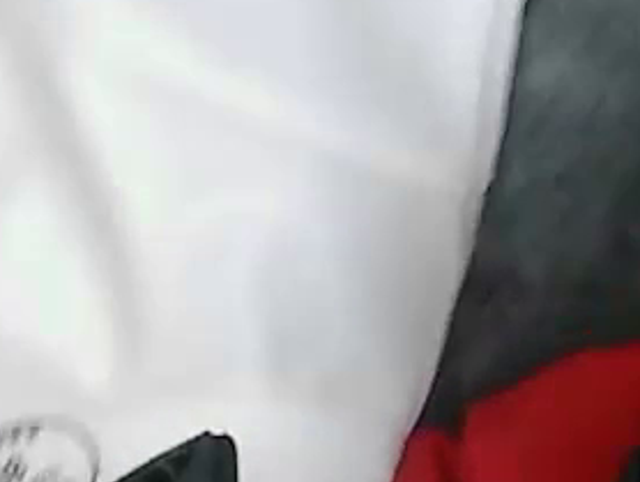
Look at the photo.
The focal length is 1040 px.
how far away is the spot at column 505, row 123 from the camera in this shot
In cm, please. 20.9 cm
Find the distance between the spot at column 72, row 17 and the camera. In cm, please. 19.5 cm
How much is the distance from the spot at column 72, row 17 to the spot at column 164, row 183 (cm)? 3.4 cm
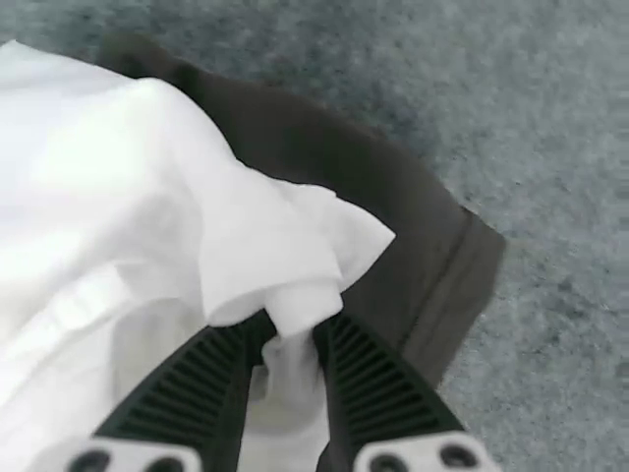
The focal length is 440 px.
how far away is the spot at column 128, row 436 from the camera in this shot
In cm, please. 7.5 cm
Find the distance between the spot at column 481, row 119 and the camera. In cm, please. 22.9 cm
How much is the distance from the spot at column 481, row 119 to the spot at column 355, row 355 (cm)? 16.8 cm
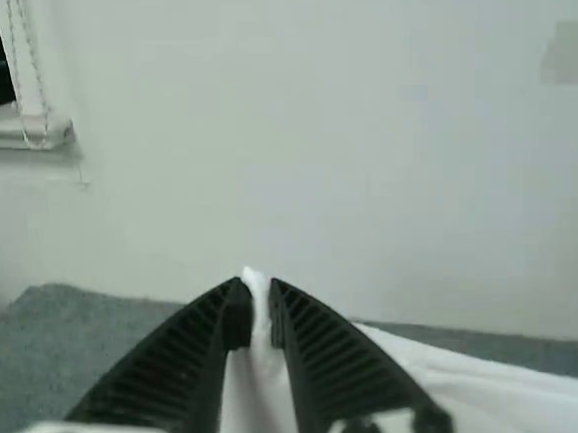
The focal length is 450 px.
how far away is the pale wall @ column 313, row 123 from the camera in this shot
In cm, please. 50.5 cm
Find the distance between the spot at column 348, row 274 and the camera. In cm, please. 59.8 cm
How much is the distance from the spot at column 423, row 208 to the pale wall @ column 313, row 123 (cm)? 16.7 cm
